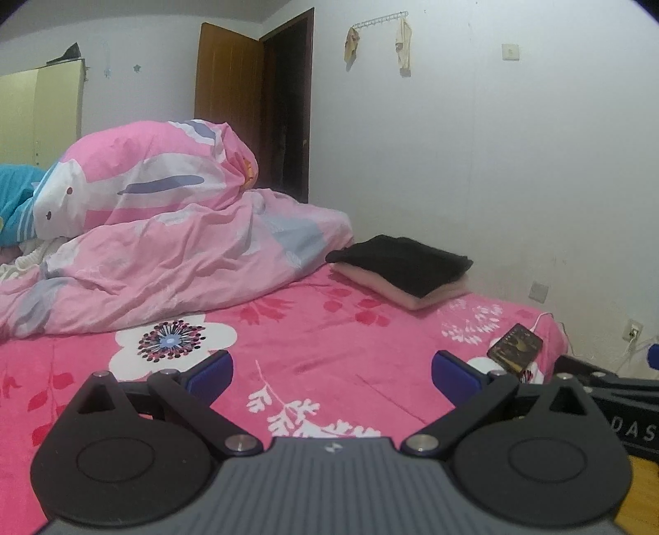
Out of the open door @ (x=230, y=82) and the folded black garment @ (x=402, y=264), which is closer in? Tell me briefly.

the folded black garment

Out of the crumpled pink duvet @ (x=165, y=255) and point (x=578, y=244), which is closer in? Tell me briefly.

the crumpled pink duvet @ (x=165, y=255)

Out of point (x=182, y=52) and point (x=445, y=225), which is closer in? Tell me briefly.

point (x=445, y=225)

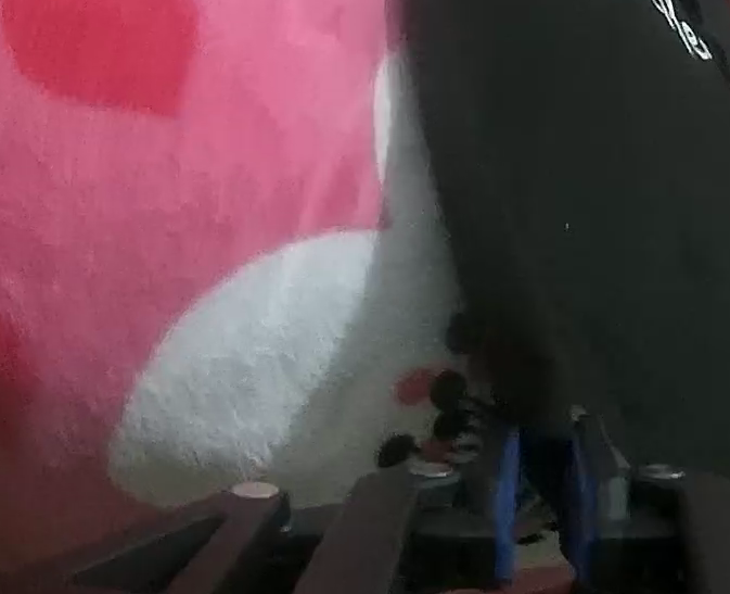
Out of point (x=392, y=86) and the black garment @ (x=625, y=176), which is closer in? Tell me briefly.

point (x=392, y=86)

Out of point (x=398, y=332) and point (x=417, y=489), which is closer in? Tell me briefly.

point (x=417, y=489)

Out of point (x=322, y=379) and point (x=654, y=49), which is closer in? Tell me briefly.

point (x=322, y=379)

